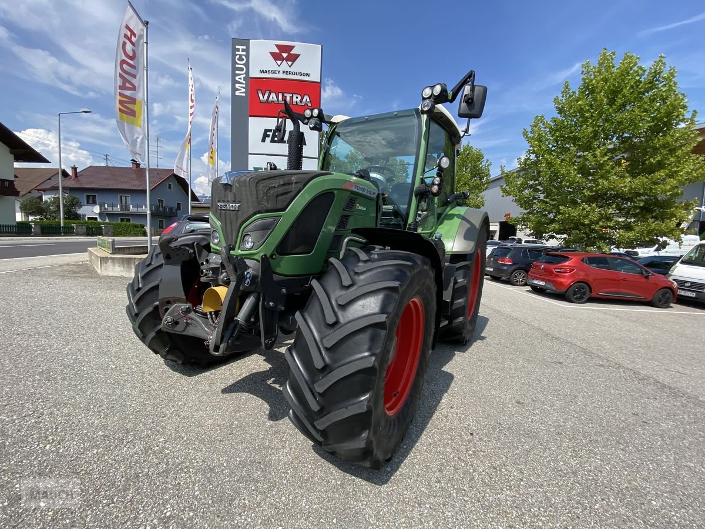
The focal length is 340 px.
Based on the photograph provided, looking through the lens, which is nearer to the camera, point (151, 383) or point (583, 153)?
point (151, 383)

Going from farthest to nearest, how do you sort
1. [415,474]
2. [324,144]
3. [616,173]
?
[616,173]
[324,144]
[415,474]

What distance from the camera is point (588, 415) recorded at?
2.78m

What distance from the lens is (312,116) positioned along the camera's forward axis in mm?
3748

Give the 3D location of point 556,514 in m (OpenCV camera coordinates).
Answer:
(1.04, 1.27, 1.74)

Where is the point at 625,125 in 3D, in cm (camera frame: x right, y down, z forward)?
(873, -445, 1093)

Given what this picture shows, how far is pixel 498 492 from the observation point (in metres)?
1.86

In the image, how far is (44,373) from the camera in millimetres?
2957

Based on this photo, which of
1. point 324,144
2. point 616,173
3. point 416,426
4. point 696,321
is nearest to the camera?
point 416,426

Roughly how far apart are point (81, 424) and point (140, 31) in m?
9.05

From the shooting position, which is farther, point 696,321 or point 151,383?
point 696,321

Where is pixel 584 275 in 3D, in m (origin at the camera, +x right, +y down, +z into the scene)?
(5.82, 0.27, 8.58)

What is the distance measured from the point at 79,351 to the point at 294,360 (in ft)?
9.90

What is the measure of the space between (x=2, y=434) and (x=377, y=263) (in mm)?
2527

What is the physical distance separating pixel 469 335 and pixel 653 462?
205cm

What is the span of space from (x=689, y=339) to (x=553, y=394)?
453 cm

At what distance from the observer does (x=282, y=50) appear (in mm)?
8016

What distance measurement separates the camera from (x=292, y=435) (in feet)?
7.36

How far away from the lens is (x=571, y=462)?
2158 millimetres

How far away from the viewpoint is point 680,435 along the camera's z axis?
2.57 meters

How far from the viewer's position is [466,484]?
191 cm

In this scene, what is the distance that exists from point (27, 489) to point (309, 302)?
65.0 inches

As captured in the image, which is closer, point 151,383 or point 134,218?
point 151,383
